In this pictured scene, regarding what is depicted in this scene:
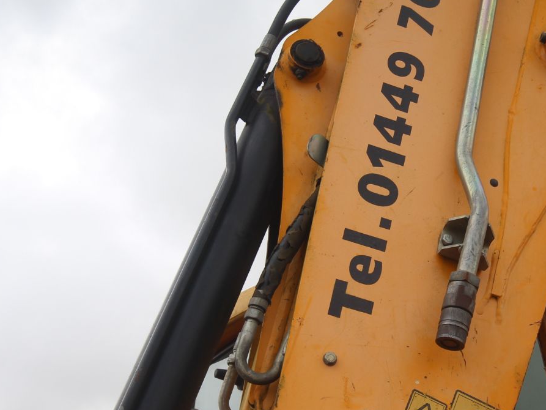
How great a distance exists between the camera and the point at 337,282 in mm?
1339

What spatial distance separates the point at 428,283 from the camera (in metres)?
1.36

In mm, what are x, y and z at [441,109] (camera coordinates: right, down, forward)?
(356, -202, 1564)

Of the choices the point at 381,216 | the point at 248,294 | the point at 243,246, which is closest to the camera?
the point at 381,216

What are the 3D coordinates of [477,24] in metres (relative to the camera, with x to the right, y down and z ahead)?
(0.46, -0.40, 1.66)

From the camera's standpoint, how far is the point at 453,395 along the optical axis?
126 cm

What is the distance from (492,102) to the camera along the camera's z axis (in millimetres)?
1580

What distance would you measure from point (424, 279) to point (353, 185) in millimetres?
236

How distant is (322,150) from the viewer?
1.59 metres

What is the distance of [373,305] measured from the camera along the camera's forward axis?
52.1 inches

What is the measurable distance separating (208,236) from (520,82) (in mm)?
766

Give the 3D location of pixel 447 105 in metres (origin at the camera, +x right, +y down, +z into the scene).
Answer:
(0.37, -0.21, 1.57)

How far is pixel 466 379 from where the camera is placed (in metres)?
1.28

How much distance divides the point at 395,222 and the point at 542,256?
0.99 ft

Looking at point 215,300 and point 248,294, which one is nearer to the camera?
point 215,300

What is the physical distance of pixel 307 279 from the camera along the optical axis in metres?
1.34

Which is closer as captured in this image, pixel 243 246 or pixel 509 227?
pixel 509 227

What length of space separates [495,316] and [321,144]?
0.52 metres

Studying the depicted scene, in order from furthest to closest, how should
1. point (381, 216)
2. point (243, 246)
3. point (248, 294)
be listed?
point (248, 294)
point (243, 246)
point (381, 216)

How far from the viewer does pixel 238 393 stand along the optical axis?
246cm

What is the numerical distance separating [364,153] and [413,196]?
0.13 meters

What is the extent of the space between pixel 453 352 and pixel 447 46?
2.34ft

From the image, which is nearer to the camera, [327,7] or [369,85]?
[369,85]
